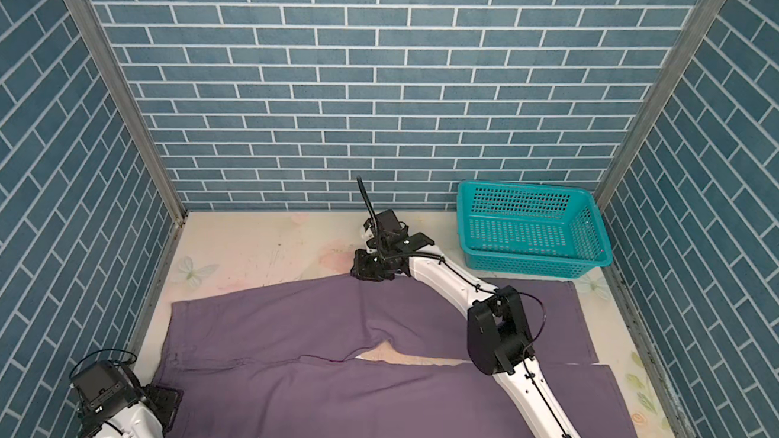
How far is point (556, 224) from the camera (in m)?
1.21
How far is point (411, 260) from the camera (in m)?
0.82
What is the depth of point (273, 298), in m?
1.03
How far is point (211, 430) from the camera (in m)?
0.84
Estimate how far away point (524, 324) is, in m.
0.71
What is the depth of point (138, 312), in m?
1.07
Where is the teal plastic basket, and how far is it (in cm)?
(517, 232), 119.2 cm
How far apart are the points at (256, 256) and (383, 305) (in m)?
0.36
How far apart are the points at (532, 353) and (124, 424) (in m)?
0.59
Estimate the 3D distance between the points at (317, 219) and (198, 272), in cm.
34.5
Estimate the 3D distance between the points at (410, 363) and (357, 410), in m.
0.15
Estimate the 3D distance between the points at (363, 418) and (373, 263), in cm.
32.5
